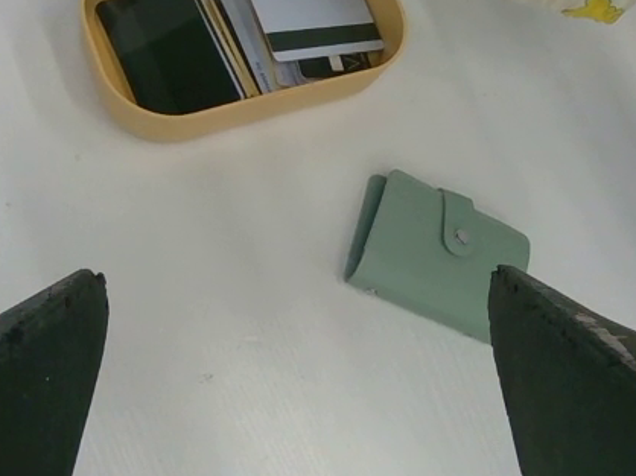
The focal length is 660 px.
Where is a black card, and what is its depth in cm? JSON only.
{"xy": [152, 17], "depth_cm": 37.5}
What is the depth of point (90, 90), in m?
0.372
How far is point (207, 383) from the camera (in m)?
0.349
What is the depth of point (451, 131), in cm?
44.5
